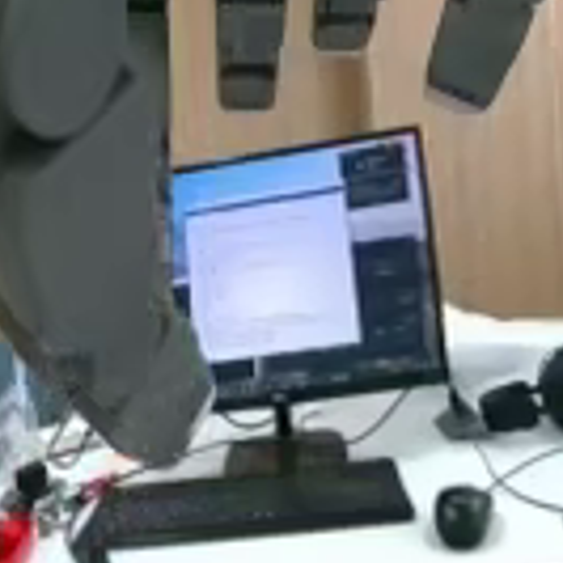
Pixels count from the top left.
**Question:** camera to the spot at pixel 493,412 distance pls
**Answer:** Approx. 0.993 meters.

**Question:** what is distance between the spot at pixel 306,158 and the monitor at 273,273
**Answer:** Approx. 0.160 meters.

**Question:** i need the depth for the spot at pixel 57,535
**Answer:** Approx. 0.805 meters.

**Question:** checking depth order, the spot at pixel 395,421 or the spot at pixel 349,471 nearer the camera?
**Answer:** The spot at pixel 349,471.

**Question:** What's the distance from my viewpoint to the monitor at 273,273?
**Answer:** Approx. 0.983 meters.

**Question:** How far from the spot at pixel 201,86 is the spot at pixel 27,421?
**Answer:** Approx. 1.819 meters.

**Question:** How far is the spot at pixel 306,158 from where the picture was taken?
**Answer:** Approx. 1.001 meters.

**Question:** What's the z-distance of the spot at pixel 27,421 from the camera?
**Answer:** Approx. 0.994 meters.

